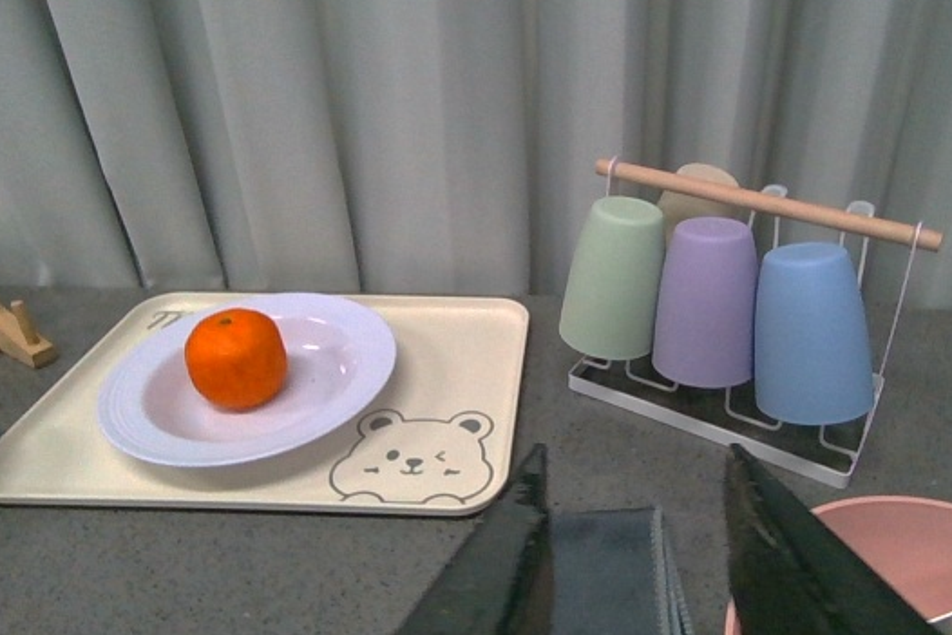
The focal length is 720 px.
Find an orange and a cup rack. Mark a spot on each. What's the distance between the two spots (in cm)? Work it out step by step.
Orange: pixel (232, 353), depth ~ 54.3 cm
Cup rack: pixel (824, 453), depth ~ 53.0 cm
Offset across the image ~ 44.8 cm
Depth offset = 54.3 - 53.0 = 1.3 cm
Straight-line distance = sqrt(offset across the image**2 + depth offset**2) = sqrt(44.8**2 + 1.3**2) = 44.8 cm
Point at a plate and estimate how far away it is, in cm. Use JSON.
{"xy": [156, 418], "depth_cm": 54.0}
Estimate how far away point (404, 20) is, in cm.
60.1
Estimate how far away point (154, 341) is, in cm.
61.7
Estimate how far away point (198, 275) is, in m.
0.74
